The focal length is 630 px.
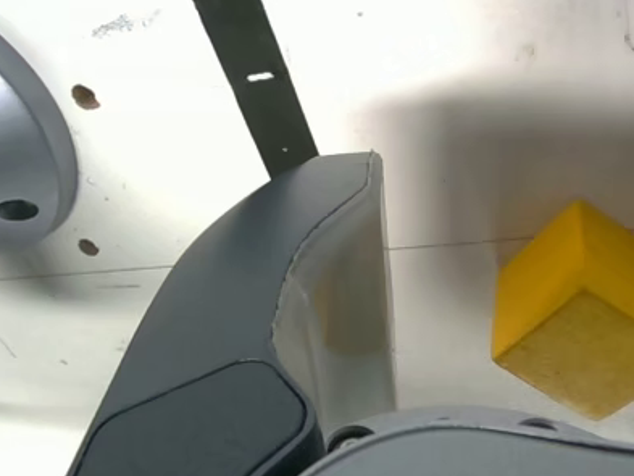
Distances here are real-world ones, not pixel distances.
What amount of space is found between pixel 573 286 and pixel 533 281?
0.076ft

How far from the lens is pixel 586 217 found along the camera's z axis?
179mm

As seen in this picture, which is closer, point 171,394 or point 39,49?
point 171,394

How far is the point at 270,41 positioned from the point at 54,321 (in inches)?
7.26

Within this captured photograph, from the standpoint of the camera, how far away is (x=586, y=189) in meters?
0.181

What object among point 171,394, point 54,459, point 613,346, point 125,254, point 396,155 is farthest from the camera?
point 54,459

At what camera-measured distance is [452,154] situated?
186mm

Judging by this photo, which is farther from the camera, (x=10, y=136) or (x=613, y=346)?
(x=10, y=136)

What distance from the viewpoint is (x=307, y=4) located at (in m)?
0.169

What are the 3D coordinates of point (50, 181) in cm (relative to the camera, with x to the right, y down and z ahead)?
(-9.1, -2.0, 22.4)

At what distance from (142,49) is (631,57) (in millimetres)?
139

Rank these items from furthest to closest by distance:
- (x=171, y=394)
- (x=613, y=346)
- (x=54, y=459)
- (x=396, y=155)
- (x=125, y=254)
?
(x=54, y=459) → (x=125, y=254) → (x=396, y=155) → (x=613, y=346) → (x=171, y=394)

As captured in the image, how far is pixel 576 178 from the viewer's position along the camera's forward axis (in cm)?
17.9

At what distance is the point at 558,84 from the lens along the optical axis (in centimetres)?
16.3

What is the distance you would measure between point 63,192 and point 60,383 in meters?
0.141

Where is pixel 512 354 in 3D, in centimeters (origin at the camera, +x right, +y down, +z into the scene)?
(5.6, 3.3, 17.6)

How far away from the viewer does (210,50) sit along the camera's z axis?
0.187 m

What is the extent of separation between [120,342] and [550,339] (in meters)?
0.199

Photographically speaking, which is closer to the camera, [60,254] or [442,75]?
[442,75]

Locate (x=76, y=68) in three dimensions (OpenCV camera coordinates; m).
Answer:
(-0.075, -0.054, 0.204)

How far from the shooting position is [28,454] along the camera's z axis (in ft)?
1.294

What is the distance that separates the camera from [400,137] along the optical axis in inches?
7.37
